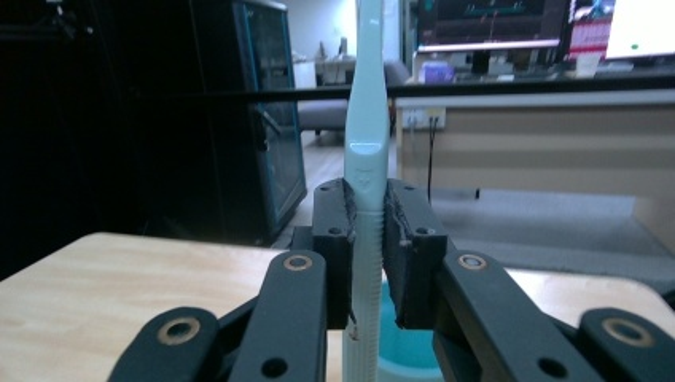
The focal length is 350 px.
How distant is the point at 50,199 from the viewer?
117.0 cm

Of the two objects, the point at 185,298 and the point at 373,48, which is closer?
the point at 373,48

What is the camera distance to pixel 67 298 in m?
0.438

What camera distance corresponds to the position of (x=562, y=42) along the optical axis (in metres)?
1.584

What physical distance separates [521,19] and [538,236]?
1.048 m

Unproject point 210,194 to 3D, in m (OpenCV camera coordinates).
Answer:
(-0.530, 0.018, 1.454)

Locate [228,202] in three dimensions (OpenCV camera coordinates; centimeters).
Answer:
(-46.9, 5.3, 149.7)

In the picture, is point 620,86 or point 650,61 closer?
point 620,86

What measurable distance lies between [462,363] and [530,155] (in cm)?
142.8

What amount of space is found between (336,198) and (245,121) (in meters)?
1.421

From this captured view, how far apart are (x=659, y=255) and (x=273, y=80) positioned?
1909 mm

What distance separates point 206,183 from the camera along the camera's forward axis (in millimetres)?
1439

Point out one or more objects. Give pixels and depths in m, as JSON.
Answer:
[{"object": "pale toothbrush", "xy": [368, 183], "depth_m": 0.096}]

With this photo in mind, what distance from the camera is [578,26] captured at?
5.030 ft

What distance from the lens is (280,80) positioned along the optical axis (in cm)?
183.5

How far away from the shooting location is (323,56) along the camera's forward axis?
403.4cm

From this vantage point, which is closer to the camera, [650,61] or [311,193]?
[650,61]

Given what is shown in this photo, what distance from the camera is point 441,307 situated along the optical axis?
0.076 metres
